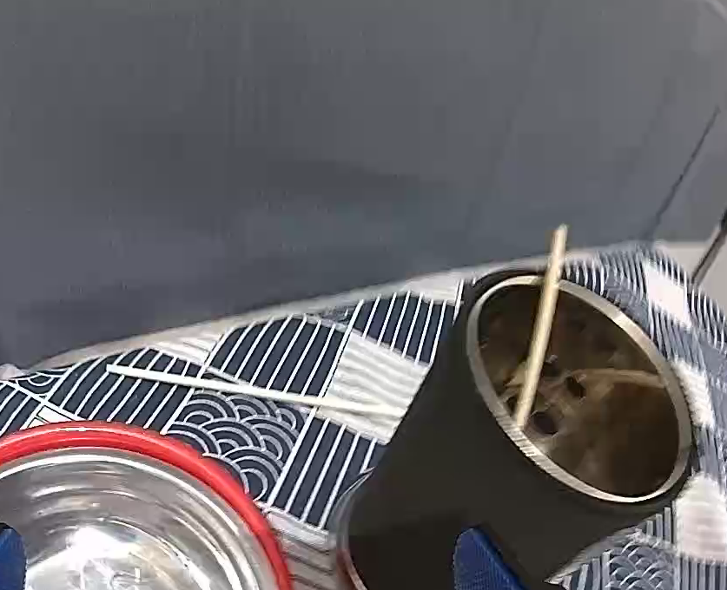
<question>Need to know the nearer one: the patterned tablecloth seen at (673, 578) or the black utensil holder seen at (490, 472). Use a full sentence.</question>
<answer>Between the patterned tablecloth seen at (673, 578) and the black utensil holder seen at (490, 472), the one that comes first in depth is the black utensil holder.</answer>
<question>how far the patterned tablecloth seen at (673, 578) from the grey sofa seen at (151, 73)
In cm, please. Use a full sentence.</question>
<answer>The estimated distance from the grey sofa seen at (151, 73) to the patterned tablecloth seen at (673, 578) is 44.8 centimeters.</answer>
<question>Estimate the distance from the camera to the surface at (329, 41). In cm, please. Use a full sentence.</question>
<answer>Seen from the camera, the surface at (329, 41) lies at a depth of 25.4 centimeters.</answer>
<question>Is the grey sofa seen at (151, 73) more in the foreground than the surface at (394, 321)? (yes/no)</question>
<answer>yes</answer>
<question>Looking from the camera, how much further away is the surface at (571, 162) than the surface at (380, 160), in cm? Use a full sentence.</question>
<answer>In this image, the surface at (571, 162) is behind the surface at (380, 160) by roughly 10.3 centimeters.</answer>
<question>How far does the camera sit from the surface at (83, 33), in cm? Use a full sentence.</question>
<answer>The depth of the surface at (83, 33) is 18.8 centimeters.</answer>
